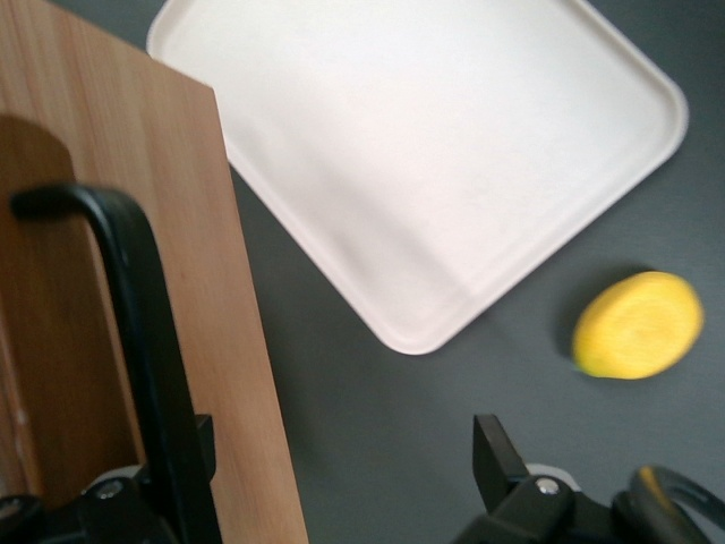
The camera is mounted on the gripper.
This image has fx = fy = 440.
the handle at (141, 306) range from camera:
10.1cm
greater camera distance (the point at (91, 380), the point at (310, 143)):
The point at (310, 143)
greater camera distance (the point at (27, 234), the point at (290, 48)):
The point at (290, 48)
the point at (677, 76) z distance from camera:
28.7cm
